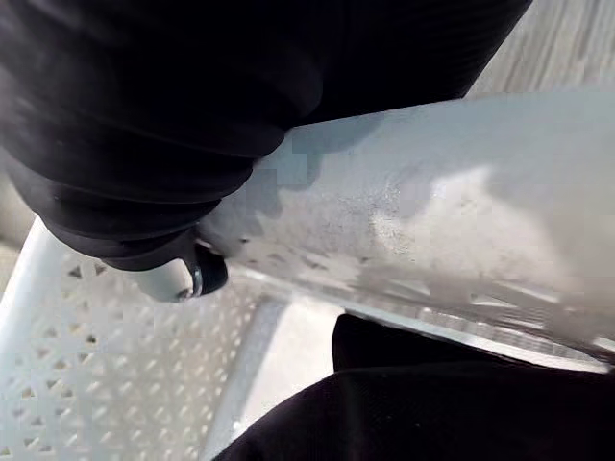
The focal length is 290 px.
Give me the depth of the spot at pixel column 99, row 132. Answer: 3.9 centimetres
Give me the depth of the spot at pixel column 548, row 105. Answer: 3.9 centimetres
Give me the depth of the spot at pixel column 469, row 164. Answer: 4.2 centimetres
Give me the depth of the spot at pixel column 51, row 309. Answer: 10.4 centimetres
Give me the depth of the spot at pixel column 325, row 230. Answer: 6.5 centimetres
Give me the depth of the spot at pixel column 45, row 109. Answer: 3.7 centimetres
